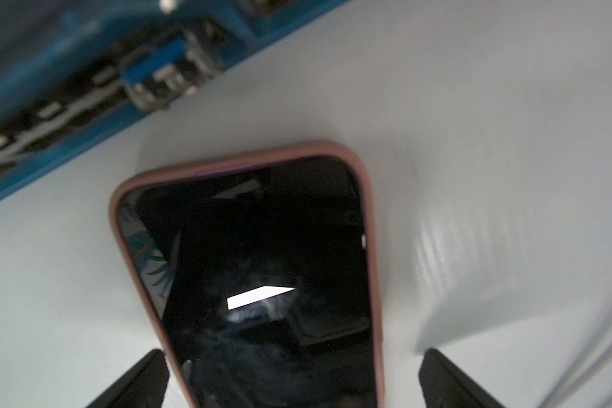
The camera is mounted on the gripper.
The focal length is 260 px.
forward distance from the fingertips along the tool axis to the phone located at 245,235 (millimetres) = 5
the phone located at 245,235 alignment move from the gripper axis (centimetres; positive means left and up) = +1.5, +4.7
